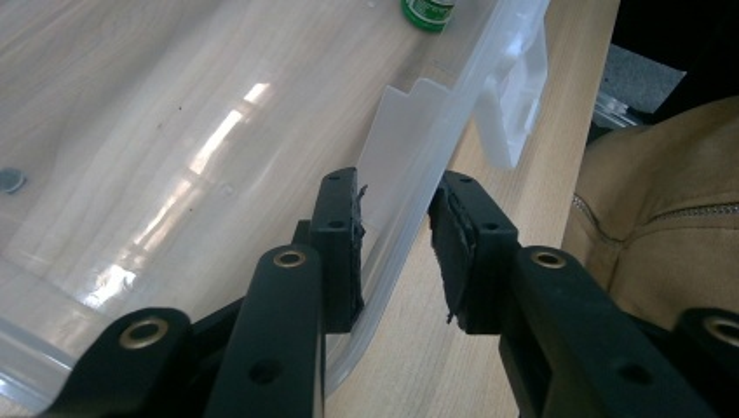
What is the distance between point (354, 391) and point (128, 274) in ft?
0.358

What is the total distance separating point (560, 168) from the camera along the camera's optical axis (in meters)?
0.234

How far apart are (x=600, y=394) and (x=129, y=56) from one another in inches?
9.64

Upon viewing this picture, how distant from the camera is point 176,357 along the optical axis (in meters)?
0.054

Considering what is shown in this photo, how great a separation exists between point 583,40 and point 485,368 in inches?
10.13

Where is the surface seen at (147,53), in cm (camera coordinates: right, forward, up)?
(-12.1, 20.4, 8.5)

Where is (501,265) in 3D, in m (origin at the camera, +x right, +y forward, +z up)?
(0.028, 0.080, -0.012)

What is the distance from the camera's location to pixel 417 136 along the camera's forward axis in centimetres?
10.0

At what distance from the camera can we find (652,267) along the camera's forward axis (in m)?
0.200

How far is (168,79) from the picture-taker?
0.659ft

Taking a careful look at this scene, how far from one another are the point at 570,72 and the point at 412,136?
231 millimetres

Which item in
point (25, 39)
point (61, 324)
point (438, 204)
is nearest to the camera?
point (438, 204)

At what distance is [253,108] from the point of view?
20.5cm

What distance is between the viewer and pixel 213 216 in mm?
178

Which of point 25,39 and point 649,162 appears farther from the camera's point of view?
point 649,162

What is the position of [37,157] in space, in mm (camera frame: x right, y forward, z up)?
(-152, 172, 24)

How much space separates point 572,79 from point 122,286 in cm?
30.0

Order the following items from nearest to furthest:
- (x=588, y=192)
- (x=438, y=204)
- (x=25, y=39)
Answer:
(x=438, y=204) → (x=25, y=39) → (x=588, y=192)

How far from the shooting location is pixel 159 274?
16.3 centimetres

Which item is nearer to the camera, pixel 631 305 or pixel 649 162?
pixel 631 305

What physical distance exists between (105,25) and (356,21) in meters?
0.144

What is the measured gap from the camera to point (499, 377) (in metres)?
0.178

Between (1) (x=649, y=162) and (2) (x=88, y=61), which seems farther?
(1) (x=649, y=162)
